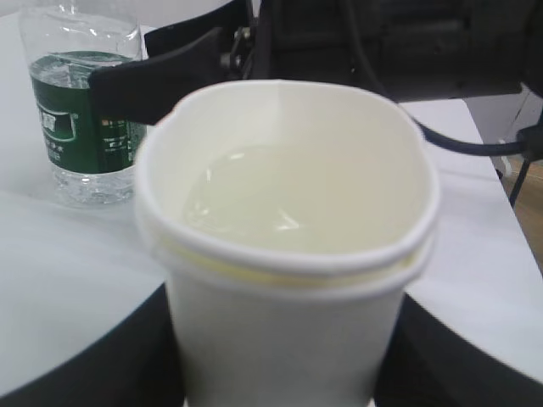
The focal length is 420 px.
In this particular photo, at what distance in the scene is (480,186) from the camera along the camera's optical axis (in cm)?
33.5

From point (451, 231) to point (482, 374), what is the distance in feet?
0.751

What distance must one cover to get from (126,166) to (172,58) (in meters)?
0.097

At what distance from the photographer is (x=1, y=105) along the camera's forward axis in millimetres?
331

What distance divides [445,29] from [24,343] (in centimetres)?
21.6

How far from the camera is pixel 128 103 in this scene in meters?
0.184

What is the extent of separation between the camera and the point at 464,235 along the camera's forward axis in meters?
0.279

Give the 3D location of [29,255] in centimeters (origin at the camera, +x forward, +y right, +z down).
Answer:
(21.2, -12.2, 3.3)

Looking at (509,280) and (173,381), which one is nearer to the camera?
(173,381)

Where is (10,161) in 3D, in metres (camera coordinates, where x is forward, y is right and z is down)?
(0.274, -0.170, -0.018)

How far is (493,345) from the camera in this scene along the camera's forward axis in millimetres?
208

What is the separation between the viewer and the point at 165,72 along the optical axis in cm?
17.5

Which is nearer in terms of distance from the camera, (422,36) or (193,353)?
(193,353)

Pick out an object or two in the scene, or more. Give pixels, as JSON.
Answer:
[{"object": "water", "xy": [271, 198]}]

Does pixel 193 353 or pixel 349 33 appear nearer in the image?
pixel 193 353

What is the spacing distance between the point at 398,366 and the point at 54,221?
21.1 cm

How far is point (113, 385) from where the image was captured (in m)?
0.066

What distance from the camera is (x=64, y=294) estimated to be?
196 mm
